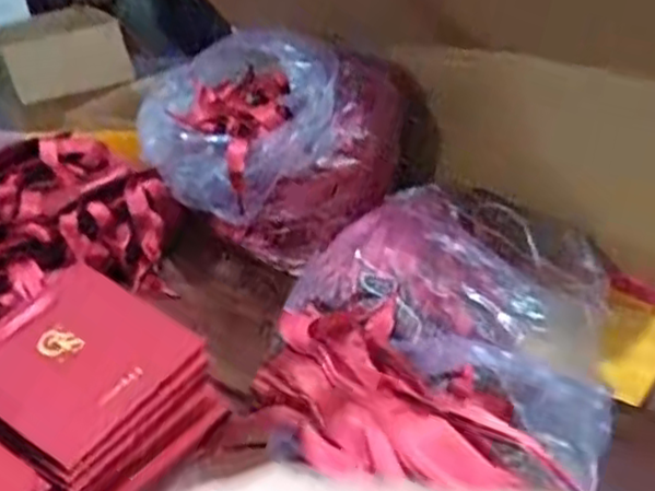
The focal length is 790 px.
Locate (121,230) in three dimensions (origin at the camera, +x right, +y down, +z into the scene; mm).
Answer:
(-225, -17, 867)

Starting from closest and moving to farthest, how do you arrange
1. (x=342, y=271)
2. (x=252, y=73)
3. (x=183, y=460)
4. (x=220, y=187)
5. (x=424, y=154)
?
(x=183, y=460) → (x=342, y=271) → (x=220, y=187) → (x=252, y=73) → (x=424, y=154)

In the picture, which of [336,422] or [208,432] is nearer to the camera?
[336,422]

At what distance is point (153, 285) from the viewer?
2.762 feet

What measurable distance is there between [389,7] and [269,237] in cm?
33.2

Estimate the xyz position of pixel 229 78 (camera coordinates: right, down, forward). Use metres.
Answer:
(-0.126, -0.215, 1.010)

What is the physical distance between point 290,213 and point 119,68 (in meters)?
1.919

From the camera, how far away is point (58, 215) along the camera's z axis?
80.0 cm

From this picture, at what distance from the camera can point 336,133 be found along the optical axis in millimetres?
837

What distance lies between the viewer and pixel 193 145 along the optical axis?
32.97 inches

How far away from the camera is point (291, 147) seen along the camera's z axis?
81.4 centimetres

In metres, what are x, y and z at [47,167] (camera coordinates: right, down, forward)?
(-0.319, -0.089, 0.902)

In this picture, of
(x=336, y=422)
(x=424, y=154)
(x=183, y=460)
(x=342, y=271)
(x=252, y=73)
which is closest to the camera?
(x=336, y=422)

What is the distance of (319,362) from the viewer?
0.612m

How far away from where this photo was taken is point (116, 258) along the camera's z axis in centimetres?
85.2

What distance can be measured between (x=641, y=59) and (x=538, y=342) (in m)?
0.486

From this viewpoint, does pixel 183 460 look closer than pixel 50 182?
Yes

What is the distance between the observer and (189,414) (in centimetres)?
63.2

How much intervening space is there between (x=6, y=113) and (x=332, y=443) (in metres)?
2.387

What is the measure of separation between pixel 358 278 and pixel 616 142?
2.401 ft

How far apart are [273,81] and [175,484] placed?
50.7cm

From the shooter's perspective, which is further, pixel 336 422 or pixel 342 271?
pixel 342 271

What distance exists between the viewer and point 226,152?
0.834m
